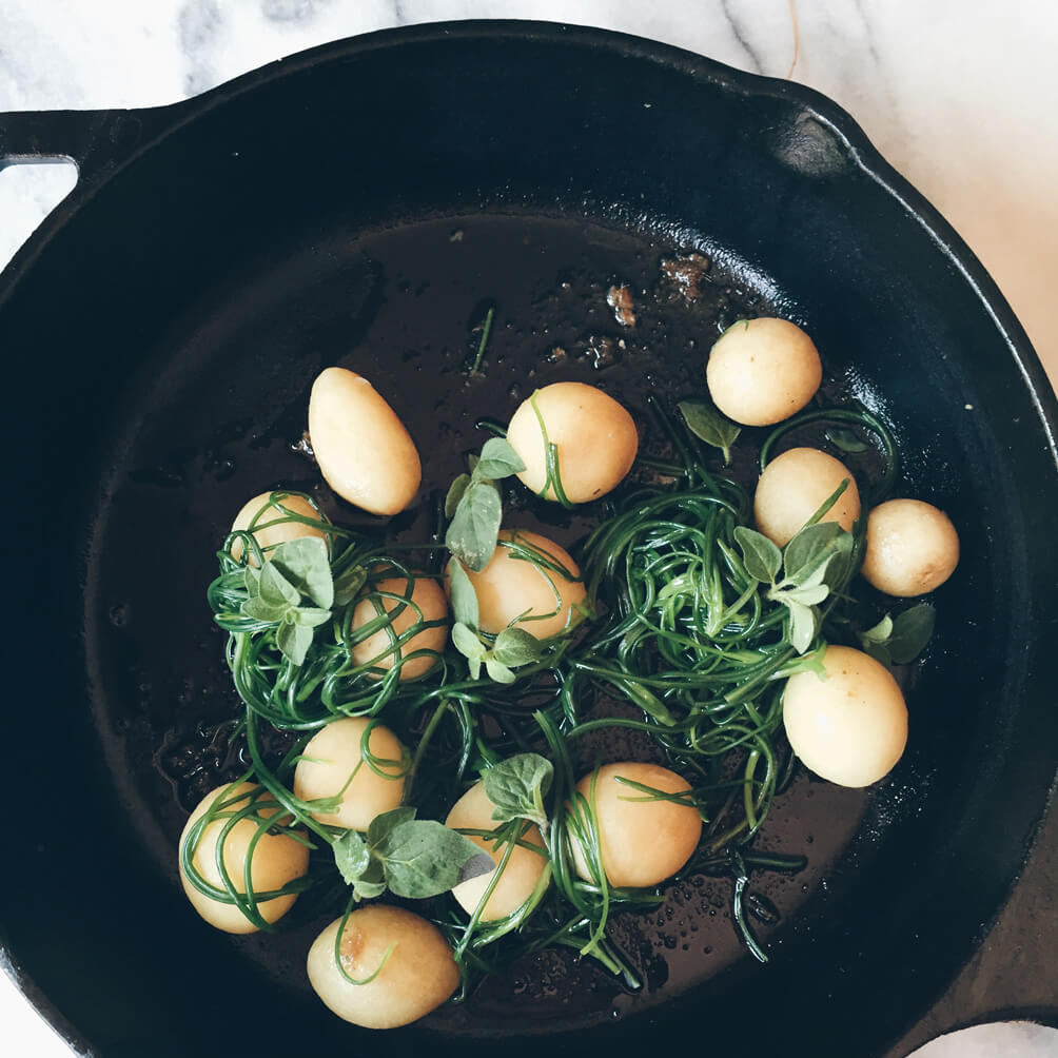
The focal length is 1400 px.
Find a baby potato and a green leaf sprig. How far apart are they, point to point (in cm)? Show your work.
Baby potato: at (237, 842), depth: about 40.3 cm
Green leaf sprig: at (407, 857), depth: about 38.5 cm
Difference in the image plane: about 5.0 cm
Depth difference = 40.3 - 38.5 = 1.8 cm
Total distance = sqrt(difference in the image plane^2 + depth difference^2) = sqrt(5.0^2 + 1.8^2) = 5.3 cm
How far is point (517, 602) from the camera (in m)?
0.41
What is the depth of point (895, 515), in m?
0.43
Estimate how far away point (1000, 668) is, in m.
0.43
